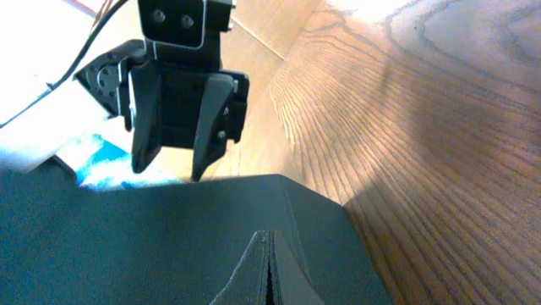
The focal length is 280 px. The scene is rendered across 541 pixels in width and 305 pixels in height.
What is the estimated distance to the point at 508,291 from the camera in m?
0.14

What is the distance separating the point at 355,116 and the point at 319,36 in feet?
1.28

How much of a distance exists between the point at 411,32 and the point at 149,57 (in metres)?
0.30

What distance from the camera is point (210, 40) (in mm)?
197

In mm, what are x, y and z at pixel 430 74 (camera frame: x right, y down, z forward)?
(162, -77, 271)

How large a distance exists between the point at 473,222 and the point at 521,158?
1.90 inches

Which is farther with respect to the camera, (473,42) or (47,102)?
(47,102)

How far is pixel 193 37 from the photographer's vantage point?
0.19 metres

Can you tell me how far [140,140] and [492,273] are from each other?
0.22 metres

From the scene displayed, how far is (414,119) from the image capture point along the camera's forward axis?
263 mm

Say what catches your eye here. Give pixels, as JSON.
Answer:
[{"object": "lid", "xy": [128, 237]}]

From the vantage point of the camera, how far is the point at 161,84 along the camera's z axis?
198 mm

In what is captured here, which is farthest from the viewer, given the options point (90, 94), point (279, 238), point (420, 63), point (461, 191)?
point (420, 63)

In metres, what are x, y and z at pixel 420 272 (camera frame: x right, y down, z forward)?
(0.107, 0.085, 0.190)

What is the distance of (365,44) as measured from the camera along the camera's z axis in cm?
43.3

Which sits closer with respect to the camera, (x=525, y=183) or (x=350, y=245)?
(x=525, y=183)

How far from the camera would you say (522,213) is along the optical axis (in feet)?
0.51

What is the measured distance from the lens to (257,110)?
3.059 feet
